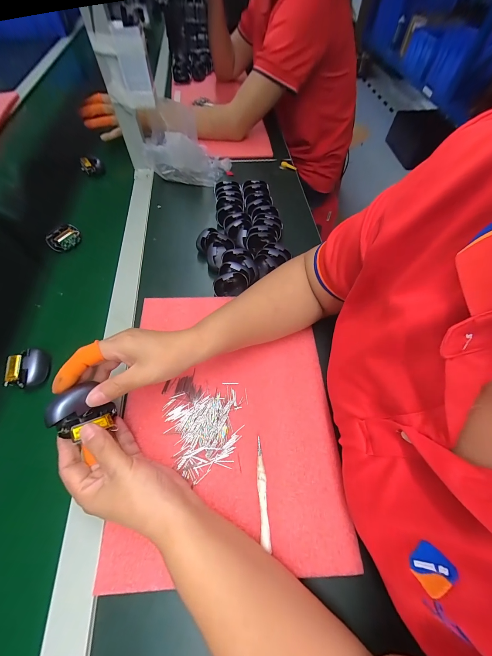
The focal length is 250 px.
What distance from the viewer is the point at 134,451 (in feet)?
0.935

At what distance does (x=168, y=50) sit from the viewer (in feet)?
3.172

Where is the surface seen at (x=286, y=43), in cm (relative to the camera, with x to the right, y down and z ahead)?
(8.9, -62.9, 56.3)

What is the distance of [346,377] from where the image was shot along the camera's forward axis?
0.835ft

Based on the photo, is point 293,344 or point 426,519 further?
point 293,344

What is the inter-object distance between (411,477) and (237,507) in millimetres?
182

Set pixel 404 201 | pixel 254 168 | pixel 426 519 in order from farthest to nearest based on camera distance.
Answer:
pixel 254 168 → pixel 404 201 → pixel 426 519

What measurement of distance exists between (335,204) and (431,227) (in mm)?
967

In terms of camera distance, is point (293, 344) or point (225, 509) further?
point (293, 344)

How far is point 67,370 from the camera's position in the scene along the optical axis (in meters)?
0.248

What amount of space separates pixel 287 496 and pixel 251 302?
8.97 inches

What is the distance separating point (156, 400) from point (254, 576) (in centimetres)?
20.7

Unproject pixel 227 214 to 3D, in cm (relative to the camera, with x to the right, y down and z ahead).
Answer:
(-3.6, -22.8, 51.0)

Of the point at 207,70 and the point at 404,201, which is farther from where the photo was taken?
the point at 207,70

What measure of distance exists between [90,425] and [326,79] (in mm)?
907

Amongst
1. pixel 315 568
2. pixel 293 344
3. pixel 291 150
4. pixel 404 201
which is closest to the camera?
pixel 404 201

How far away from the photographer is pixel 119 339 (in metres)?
0.259

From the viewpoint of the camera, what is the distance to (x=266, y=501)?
0.275 meters

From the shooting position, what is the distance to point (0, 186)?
31.40 inches

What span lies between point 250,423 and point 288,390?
6.8 centimetres

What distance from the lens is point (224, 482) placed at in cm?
28.9

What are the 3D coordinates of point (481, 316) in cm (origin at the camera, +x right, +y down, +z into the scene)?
(13.3, -0.7, 14.4)

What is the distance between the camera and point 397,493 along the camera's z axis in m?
0.190
